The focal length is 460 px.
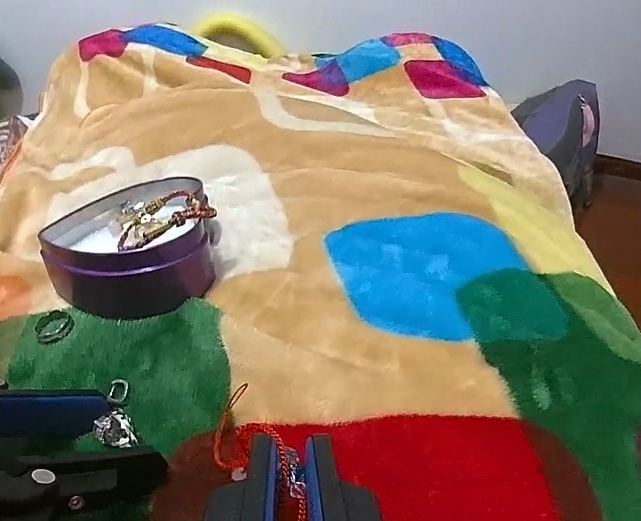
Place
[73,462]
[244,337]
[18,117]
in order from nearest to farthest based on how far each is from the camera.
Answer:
[73,462]
[244,337]
[18,117]

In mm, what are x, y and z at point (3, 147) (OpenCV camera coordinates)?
(-766, -318, 910)

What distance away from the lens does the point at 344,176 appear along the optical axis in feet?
0.98

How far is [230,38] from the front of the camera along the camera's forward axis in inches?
53.92

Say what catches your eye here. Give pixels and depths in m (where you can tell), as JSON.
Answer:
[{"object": "colourful blanket", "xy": [407, 292], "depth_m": 0.206}, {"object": "red cord charm", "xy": [289, 477]}]

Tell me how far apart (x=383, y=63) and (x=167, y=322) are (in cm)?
64.1

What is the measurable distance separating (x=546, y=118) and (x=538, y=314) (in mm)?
1289

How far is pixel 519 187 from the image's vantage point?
1.545ft

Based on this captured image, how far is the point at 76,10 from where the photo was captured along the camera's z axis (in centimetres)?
130.4

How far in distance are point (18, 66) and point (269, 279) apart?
73.41 inches

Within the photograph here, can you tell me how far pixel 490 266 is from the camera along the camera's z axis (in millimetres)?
225

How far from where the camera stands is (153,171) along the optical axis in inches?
13.28

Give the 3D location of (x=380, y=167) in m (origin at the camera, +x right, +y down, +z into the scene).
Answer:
(0.042, -0.066, 0.316)

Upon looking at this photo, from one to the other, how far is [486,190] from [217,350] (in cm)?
20.4

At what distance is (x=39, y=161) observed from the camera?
0.54 metres

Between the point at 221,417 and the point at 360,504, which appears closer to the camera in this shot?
the point at 360,504

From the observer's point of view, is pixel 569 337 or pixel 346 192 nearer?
pixel 569 337

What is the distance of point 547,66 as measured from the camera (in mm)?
1335
